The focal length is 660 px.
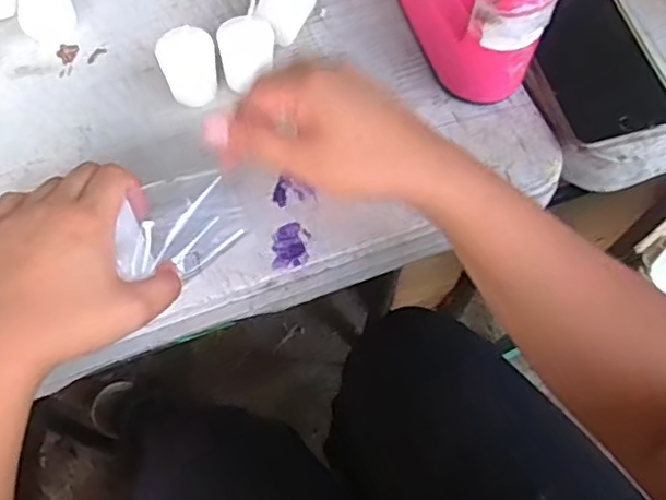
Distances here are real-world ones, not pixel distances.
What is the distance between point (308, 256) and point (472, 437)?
247 mm

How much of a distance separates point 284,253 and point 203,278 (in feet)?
0.175

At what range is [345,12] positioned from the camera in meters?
0.503

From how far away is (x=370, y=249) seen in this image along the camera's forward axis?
431mm

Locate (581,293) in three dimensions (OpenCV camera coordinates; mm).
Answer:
(122, 21, 341)

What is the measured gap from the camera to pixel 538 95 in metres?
0.474

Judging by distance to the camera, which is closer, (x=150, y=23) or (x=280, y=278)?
(x=280, y=278)

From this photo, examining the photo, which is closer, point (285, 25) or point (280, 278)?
point (280, 278)

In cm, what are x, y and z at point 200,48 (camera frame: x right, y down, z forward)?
(-9.1, -13.7, 43.8)

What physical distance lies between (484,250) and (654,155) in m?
0.198

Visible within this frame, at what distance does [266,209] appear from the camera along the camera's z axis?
432 mm

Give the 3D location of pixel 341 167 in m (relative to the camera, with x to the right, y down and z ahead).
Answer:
(0.003, -0.043, 0.337)

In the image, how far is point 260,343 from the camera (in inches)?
44.41

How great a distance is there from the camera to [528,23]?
407 millimetres

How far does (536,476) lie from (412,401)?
0.370 feet

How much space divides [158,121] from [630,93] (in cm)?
32.5

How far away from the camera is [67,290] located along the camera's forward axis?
31.6 centimetres

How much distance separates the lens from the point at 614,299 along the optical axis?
340 millimetres

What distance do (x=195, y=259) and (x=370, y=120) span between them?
153mm

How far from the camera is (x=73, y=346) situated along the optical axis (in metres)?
0.313
